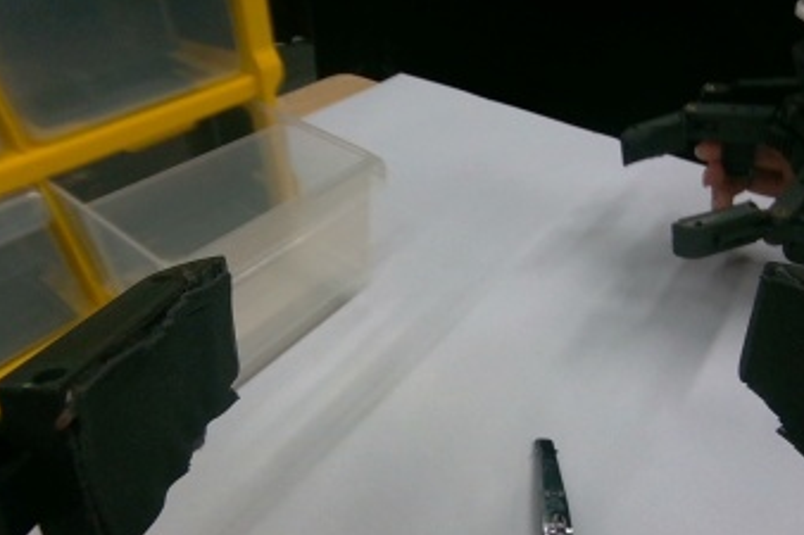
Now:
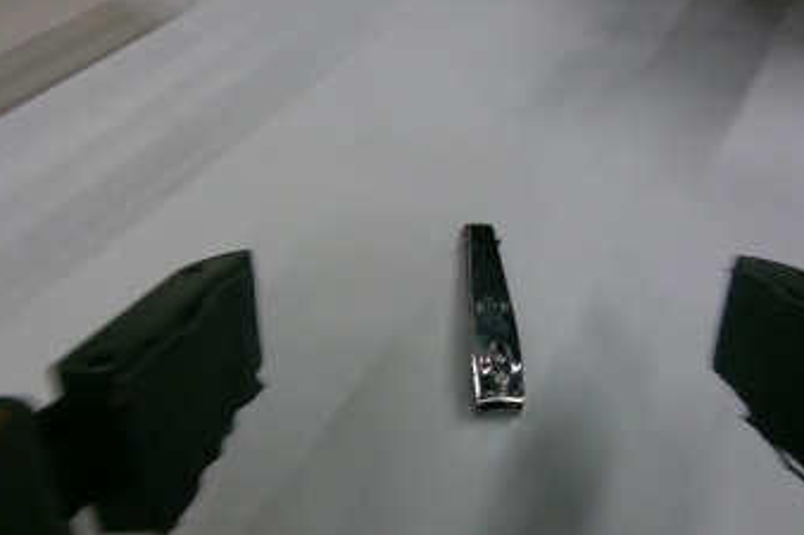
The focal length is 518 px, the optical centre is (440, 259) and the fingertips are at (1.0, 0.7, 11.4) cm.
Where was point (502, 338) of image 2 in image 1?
[560, 513]
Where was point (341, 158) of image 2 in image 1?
[460, 391]
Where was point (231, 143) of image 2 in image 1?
[397, 382]
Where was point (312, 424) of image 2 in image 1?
out of view
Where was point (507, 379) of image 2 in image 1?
out of view
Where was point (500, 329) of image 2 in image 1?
[559, 507]
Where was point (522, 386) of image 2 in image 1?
out of view
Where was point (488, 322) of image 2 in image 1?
[552, 503]
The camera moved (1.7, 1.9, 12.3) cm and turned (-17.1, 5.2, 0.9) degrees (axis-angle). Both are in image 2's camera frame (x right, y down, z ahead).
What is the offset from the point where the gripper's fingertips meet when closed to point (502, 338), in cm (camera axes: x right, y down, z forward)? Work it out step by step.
Match in image 1: (560, 513)
Lens distortion: small
With the camera's turn undone = (560, 513) rotated by (17.1, -5.2, -0.9) degrees = (505, 337)
Parallax in x = 505 − 502 = 3 px, too small to triangulate
Depth by eye ≈ 12.6 cm
Right of the camera = (x − centre x) × depth ÷ focal length = (502 − 440) × 12.6 ÷ 518 = 1.5 cm
Down from the camera = (y − centre y) × depth ÷ focal length = (338 − 259) × 12.6 ÷ 518 = 1.9 cm
Offset = (right, down, depth) − fingertips = (1.5, 1.9, 12.6) − (1.0, 0.7, 11.4) = (0.5, 1.2, 1.2) cm
If I closed now, would that point be between the fingertips? maybe
